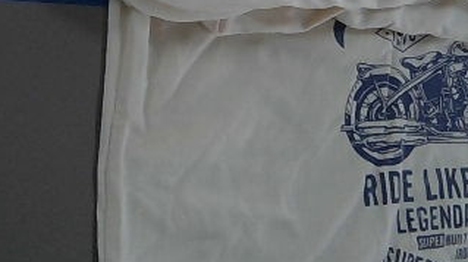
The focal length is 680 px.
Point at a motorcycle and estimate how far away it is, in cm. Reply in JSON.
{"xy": [443, 97], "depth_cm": 39.4}
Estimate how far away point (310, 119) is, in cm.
35.5
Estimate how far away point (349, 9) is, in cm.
36.9
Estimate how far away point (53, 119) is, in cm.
30.4
